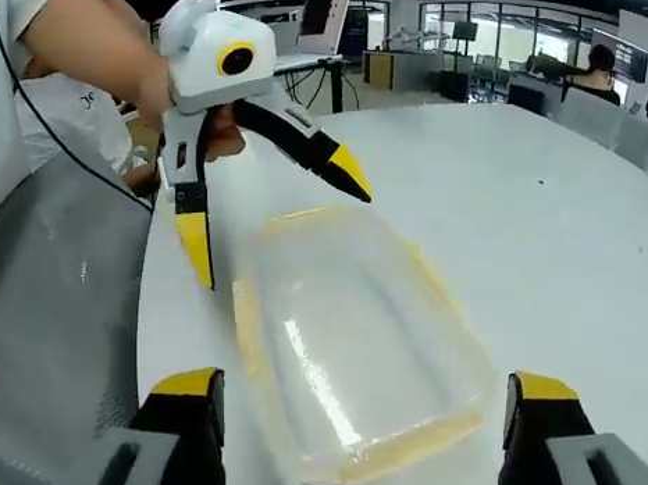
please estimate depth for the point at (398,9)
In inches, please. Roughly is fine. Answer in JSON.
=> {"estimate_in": 189}
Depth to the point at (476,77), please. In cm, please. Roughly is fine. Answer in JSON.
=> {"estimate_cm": 427}
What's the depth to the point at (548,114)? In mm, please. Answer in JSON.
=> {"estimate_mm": 2738}
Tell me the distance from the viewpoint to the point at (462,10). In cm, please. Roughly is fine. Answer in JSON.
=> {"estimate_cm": 421}
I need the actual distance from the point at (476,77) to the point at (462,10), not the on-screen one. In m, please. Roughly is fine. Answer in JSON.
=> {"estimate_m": 1.85}
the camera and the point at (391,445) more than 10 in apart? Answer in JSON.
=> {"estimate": false}
